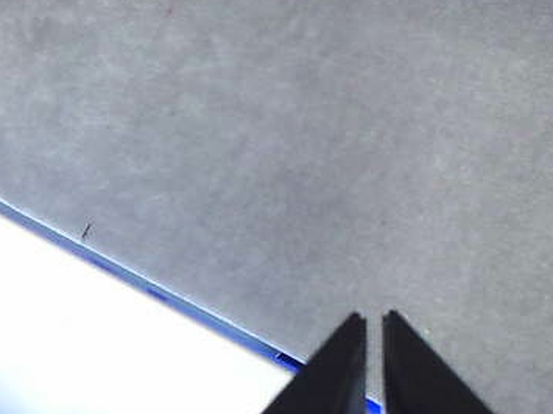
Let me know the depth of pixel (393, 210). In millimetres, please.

Depth: 330 mm.

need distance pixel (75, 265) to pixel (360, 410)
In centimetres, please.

Just about 33.2 cm.

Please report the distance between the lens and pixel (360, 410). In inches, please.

About 4.0 in.

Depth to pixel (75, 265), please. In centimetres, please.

Roughly 41.1 cm from the viewpoint.

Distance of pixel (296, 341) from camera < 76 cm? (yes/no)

yes

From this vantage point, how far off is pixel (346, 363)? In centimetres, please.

Looks like 10.0 cm.

